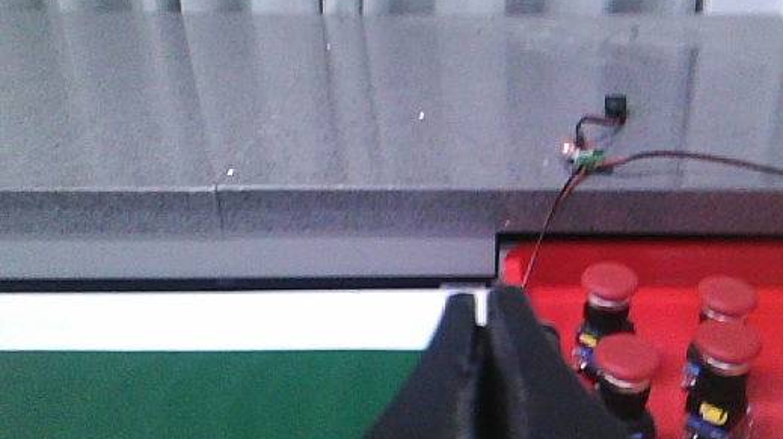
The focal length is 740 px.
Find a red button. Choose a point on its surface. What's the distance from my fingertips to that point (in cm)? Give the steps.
Where the fingertips would meet: at (497, 347), depth ≈ 11.7 cm
Red button: at (625, 356), depth ≈ 42.3 cm
Ahead = object depth − fingertip depth = 42.3 − 11.7 = 30.6 cm
Right of the fingertips ≈ 8.1 cm
Down from the fingertips ≈ 8.9 cm
Total distance = √(ahead² + right² + down²) = √(30.6² + 8.1² + 8.9²) = 32.9 cm
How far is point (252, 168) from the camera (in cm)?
61.5
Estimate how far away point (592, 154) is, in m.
0.614
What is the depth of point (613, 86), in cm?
82.6
